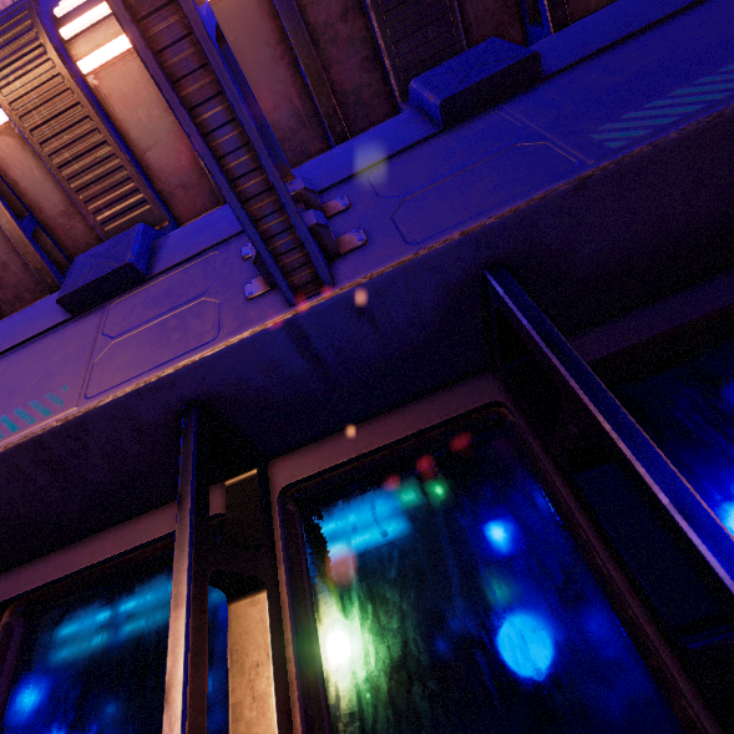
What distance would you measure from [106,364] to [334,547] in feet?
3.71

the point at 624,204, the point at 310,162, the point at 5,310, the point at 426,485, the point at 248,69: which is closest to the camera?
the point at 624,204

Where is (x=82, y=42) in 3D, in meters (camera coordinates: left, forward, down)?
(1.41, 1.96, -1.60)

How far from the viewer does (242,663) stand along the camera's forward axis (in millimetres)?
1166

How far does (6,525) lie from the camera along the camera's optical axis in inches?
64.0

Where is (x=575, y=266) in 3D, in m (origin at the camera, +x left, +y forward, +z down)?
(-0.70, 1.38, -0.34)

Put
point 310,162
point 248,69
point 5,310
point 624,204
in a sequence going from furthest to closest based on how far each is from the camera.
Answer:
point 5,310, point 248,69, point 310,162, point 624,204

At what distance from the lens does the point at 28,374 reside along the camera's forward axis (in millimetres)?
1676

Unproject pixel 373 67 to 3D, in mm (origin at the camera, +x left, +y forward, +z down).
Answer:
(-29, 2152, -1589)

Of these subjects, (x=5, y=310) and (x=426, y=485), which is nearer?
(x=426, y=485)

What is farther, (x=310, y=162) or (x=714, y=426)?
(x=310, y=162)

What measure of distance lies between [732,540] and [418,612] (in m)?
0.91

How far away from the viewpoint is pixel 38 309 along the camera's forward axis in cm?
201

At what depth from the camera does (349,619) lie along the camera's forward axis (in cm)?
137

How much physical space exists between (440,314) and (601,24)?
1470 millimetres

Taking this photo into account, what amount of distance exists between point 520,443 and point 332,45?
2.16m

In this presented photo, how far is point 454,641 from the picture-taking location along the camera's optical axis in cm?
124

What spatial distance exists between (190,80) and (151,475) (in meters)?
1.38

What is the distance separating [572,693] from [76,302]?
2336 millimetres

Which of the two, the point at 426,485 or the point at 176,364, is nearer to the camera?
the point at 176,364

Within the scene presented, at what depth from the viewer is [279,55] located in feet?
6.80

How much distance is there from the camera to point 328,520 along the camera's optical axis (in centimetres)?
161

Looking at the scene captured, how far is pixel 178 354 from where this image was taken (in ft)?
4.56
